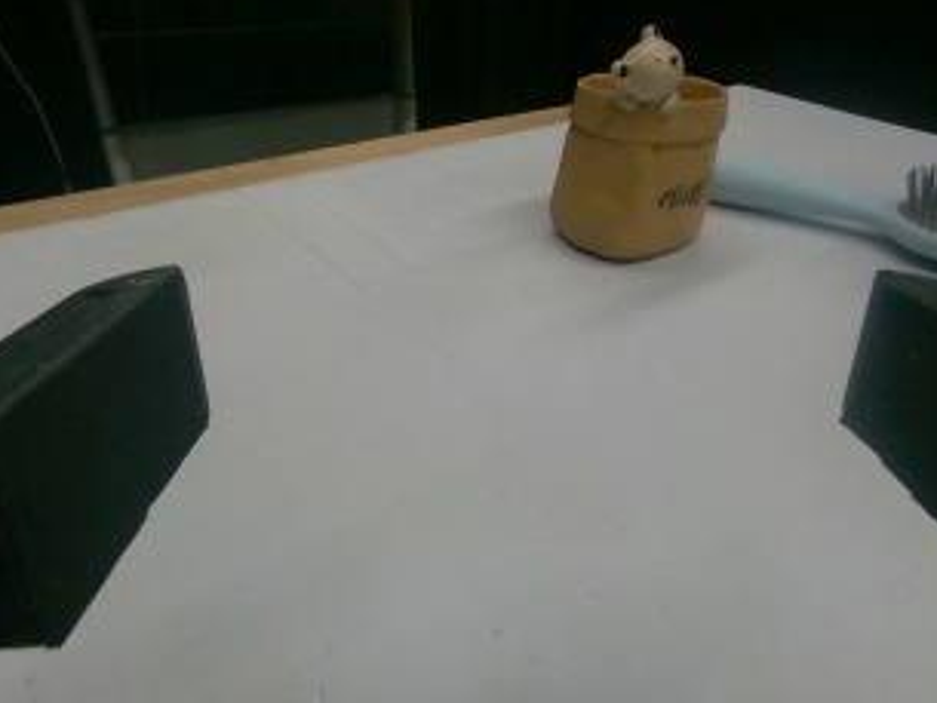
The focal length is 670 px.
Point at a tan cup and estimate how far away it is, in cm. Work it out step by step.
Location: (634, 179)
Edges: (618, 258), (649, 104)
Size in pixels = sqrt((649 - 618)**2 + (258 - 104)**2) = 157 px
Real size ~ 7.2 cm
Distance from the camera = focal length * real size / size in pixels = 670 * 7.2 / 157 = 30.7 cm
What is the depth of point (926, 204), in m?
0.350
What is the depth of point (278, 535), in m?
0.184
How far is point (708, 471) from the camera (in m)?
0.213
